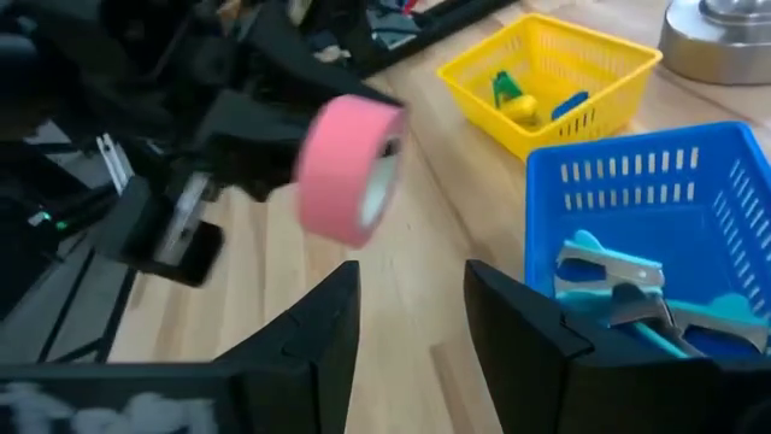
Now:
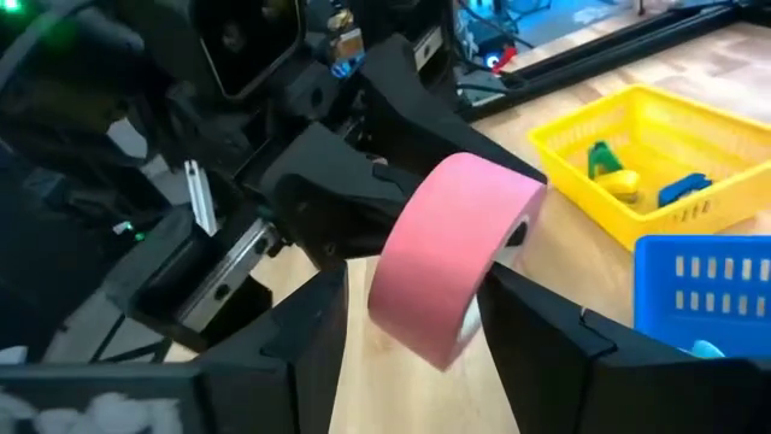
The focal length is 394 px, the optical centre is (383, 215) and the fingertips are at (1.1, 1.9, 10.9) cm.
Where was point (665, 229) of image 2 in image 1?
[553, 142]
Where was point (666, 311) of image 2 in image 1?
[557, 214]
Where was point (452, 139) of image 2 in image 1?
[332, 84]
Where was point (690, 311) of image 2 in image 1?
[578, 210]
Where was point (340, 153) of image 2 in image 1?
[251, 108]
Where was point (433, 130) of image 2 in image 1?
[317, 79]
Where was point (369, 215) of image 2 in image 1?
[285, 152]
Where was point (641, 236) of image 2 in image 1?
[532, 151]
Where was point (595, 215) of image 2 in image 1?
[501, 139]
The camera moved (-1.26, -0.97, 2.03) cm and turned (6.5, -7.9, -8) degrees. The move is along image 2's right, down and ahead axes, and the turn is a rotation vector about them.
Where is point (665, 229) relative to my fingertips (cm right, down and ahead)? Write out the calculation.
In image 1: (553, 142)
Lens distortion: small
Without the rotation = (553, 142) rotated by (-6.5, 7.9, 8) degrees = (626, 213)
Disparity in x = 626 − 665 = -39 px
Pixels from centre = 626 − 383 = 243 px
Depth = (focal length × move right − pixels from centre × move ahead) / disparity = (394 × (-1.26) − 243 × 2.03) / (-39) = (-496.44 − 493.29) / (-39) = -989.73 / (-39) = 25.4 cm
Right of the camera ≈ 18.5 cm
Down from the camera ≈ 0.9 cm
From the fingertips = (right, down, depth) − fingertips = (18.5, 0.9, 25.4) − (1.1, 1.9, 10.9) = (17.4, -1.0, 14.5) cm
Between the fingers? no
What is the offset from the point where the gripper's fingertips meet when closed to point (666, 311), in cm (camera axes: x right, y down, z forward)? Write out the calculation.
In image 1: (557, 214)
Lens distortion: small
Without the rotation = (557, 214) rotated by (-6.5, 7.9, 8) degrees = (624, 291)
Disparity in x = 624 − 666 = -42 px
Pixels from centre = 624 − 383 = 241 px
Depth = (focal length × move right − pixels from centre × move ahead) / disparity = (394 × (-1.26) − 241 × 2.03) / (-42) = (-496.44 − 489.23) / (-42) = -985.67 / (-42) = 23.5 cm
Right of the camera ≈ 17.2 cm
Down from the camera ≈ 5.8 cm
From the fingertips = (right, down, depth) − fingertips = (17.2, 5.8, 23.5) − (1.1, 1.9, 10.9) = (16.1, 3.9, 12.6) cm
Between the fingers? no
